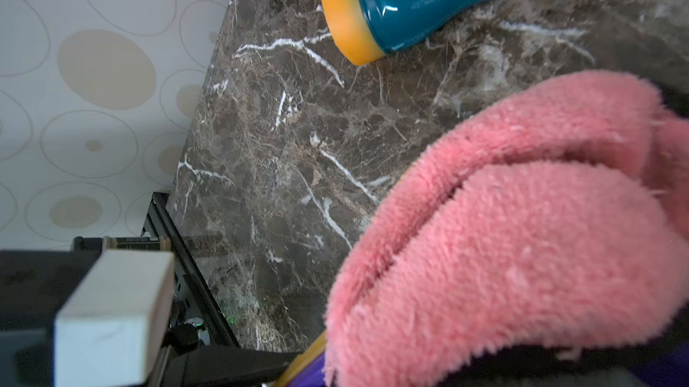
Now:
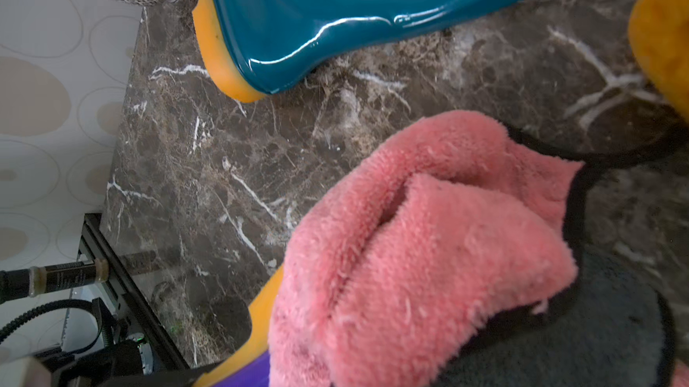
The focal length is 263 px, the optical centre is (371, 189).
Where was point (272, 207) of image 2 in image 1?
[371, 187]
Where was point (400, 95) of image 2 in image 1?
[577, 44]
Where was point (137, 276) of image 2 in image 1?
[200, 258]
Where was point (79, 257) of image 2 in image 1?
[144, 234]
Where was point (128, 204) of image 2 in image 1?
[197, 183]
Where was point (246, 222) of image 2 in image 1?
[335, 204]
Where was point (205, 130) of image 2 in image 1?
[292, 104]
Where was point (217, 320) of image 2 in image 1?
[288, 314]
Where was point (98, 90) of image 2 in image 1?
[181, 71]
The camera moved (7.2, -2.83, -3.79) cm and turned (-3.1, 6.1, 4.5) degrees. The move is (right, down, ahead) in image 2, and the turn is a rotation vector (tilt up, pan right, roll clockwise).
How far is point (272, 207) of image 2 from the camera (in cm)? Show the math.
Same point in image 1: (371, 187)
Lens distortion: small
Without the rotation = (371, 187) rotated by (3.1, -6.1, -4.5) degrees = (342, 174)
Parallax in x = 342 − 272 = 70 px
Pixels from centre = 342 − 371 = -29 px
Depth = (focal length × move right − pixels from centre × move ahead) ÷ parallax = (263 × 7.2 − (-29) × (-3.79)) ÷ 70 = (1893.6 − 109.91) ÷ 70 = 1783.69 ÷ 70 = 25.5 cm
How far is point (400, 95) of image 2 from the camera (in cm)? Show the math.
Same point in image 1: (577, 44)
Lens distortion: small, but non-square pixels can throw off triangulation
Estimated depth ≈ 19.2 cm
